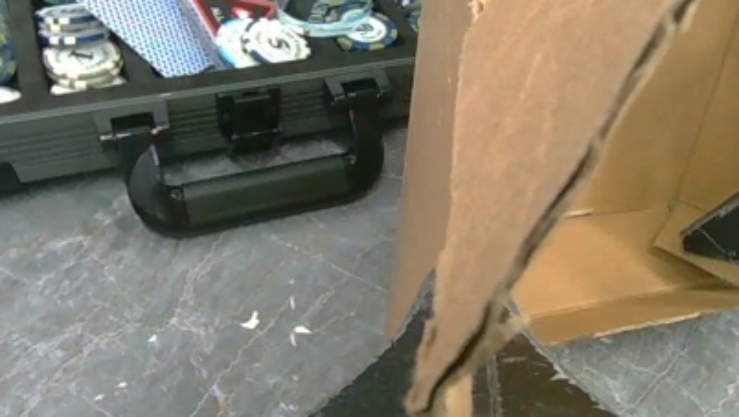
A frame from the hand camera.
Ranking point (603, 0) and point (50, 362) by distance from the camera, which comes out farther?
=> point (50, 362)
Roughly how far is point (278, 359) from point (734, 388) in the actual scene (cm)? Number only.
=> 23.4
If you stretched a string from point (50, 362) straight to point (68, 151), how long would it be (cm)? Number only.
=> 10.8
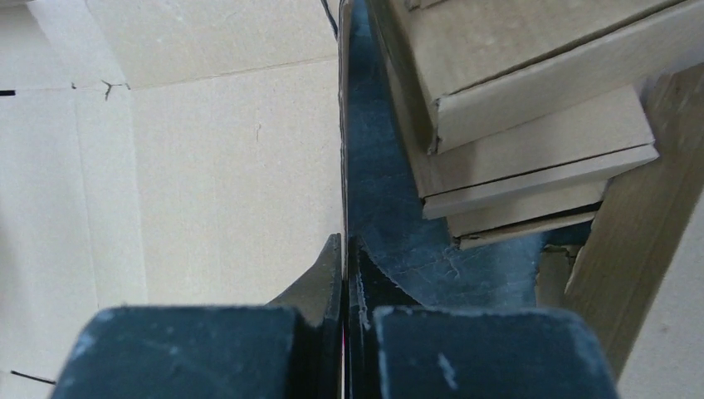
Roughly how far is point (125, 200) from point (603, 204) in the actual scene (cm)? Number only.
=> 30.2
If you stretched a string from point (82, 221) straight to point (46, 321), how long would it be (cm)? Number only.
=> 10.2
